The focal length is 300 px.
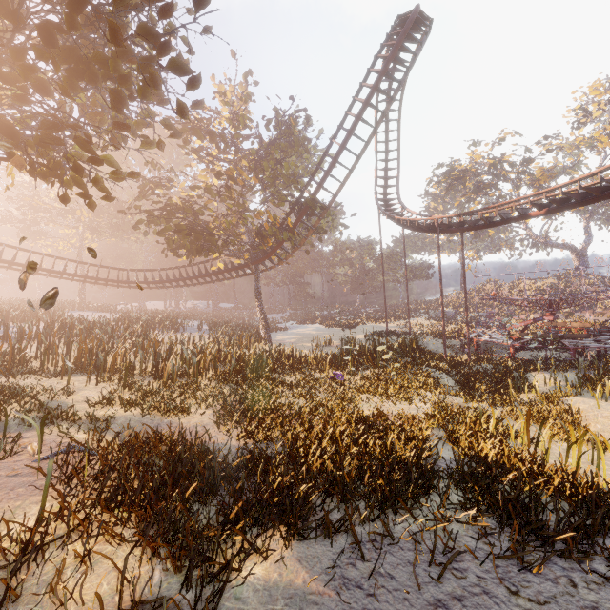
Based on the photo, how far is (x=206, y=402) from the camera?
30.7 feet

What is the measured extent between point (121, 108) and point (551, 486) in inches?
402

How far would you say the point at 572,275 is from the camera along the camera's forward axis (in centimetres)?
4931

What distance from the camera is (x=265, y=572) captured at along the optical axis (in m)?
3.34

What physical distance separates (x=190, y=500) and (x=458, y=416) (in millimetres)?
7939

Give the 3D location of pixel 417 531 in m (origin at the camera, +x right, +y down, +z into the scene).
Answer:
(1.40, 2.82, 3.79)

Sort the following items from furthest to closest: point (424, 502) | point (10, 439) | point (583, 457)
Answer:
point (583, 457), point (10, 439), point (424, 502)

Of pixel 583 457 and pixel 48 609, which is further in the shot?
pixel 583 457

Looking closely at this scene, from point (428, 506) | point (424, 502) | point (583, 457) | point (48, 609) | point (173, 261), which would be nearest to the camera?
point (48, 609)

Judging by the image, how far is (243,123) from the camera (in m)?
19.8

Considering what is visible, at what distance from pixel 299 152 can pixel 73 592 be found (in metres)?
27.4

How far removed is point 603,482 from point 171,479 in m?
7.19

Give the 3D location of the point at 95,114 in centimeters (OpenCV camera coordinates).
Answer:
(-586, -532, 854)

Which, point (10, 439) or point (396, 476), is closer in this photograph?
point (396, 476)

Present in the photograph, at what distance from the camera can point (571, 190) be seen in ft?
51.0

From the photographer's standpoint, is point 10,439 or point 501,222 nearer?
point 10,439

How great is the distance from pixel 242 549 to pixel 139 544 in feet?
3.91

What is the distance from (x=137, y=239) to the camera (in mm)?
48719

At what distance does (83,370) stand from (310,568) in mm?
11268

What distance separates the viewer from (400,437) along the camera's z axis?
24.5 ft

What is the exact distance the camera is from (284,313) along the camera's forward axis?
77188 mm

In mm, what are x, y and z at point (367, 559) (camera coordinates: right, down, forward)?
(738, 3012, 3604)

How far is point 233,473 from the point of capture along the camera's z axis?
5125 millimetres
